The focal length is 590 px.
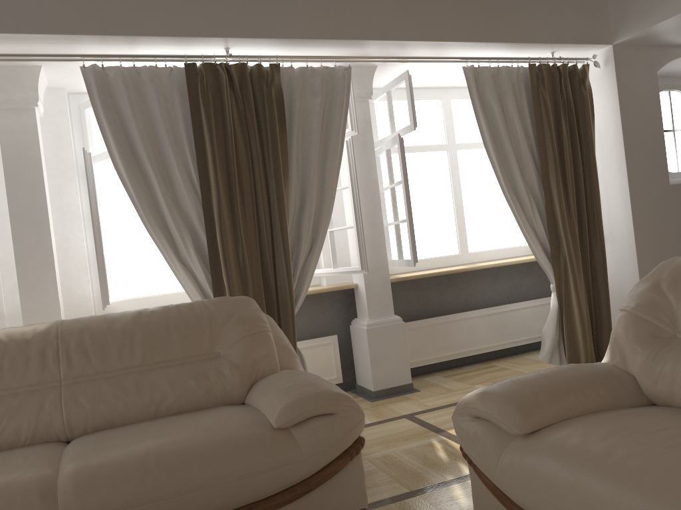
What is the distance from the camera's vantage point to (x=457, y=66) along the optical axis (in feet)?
14.4

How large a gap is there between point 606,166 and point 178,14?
10.6 feet

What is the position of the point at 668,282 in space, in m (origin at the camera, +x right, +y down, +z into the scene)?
(1.08, 0.09, 1.95)

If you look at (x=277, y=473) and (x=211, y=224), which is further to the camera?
(x=211, y=224)

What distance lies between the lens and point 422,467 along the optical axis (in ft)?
9.06

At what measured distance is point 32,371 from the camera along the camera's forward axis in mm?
2348

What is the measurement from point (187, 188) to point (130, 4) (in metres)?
0.99

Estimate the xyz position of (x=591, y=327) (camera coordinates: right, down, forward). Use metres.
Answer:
(1.85, 0.54, 4.34)

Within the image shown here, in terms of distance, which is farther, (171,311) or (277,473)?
(171,311)

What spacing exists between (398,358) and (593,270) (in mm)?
1578

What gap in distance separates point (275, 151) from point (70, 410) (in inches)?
70.4

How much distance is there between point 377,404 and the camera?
3.92 meters

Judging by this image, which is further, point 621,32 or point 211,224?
point 621,32

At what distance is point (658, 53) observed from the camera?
4.45 meters

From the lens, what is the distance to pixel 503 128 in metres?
4.10

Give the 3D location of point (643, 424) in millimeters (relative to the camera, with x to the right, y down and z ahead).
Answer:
(837, 469, 1629)

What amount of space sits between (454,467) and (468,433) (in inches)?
35.2

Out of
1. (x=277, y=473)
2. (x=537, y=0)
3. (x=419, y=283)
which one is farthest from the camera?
(x=419, y=283)

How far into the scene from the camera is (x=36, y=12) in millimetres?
2929

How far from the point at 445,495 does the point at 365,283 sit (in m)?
1.87

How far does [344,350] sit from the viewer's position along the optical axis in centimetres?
442

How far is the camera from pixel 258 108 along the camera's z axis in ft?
11.4

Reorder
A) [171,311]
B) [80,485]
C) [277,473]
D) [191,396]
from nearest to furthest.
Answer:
[80,485] → [277,473] → [191,396] → [171,311]
